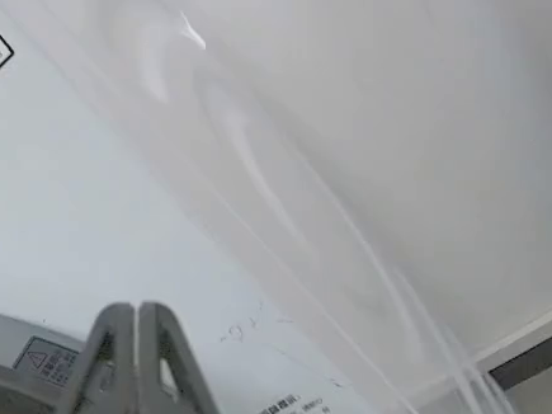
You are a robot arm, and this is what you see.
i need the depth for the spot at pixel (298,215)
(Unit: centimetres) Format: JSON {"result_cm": 46.1}
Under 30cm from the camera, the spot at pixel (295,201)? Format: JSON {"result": false}
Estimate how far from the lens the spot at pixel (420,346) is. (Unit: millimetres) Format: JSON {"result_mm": 546}
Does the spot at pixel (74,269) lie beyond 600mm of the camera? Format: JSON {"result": false}
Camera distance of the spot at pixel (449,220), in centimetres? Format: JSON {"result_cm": 80.8}
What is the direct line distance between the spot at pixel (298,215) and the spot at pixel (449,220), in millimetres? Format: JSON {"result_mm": 393}
